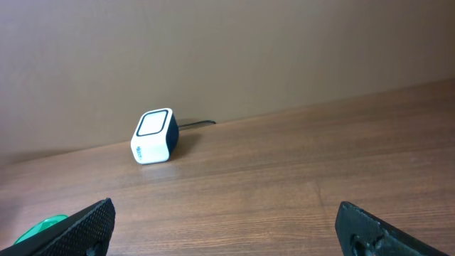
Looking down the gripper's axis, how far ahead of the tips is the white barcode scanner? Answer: 38.2 cm.
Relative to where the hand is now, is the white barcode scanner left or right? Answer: Left.
